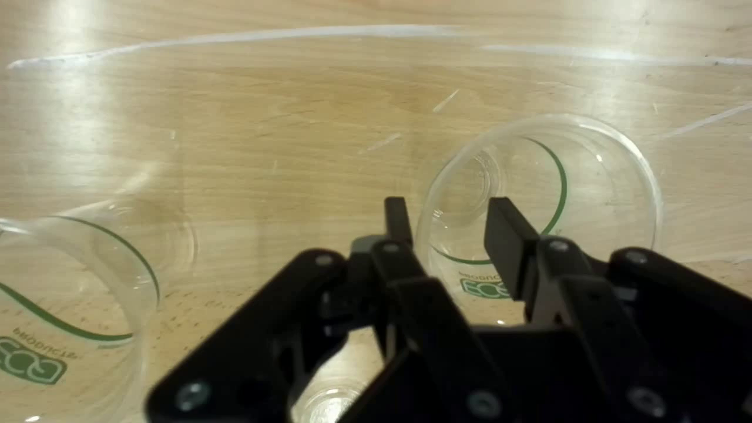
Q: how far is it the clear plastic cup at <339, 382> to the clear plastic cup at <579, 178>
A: It comes to 20.6 centimeters.
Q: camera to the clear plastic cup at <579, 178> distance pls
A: 27.1 centimeters.
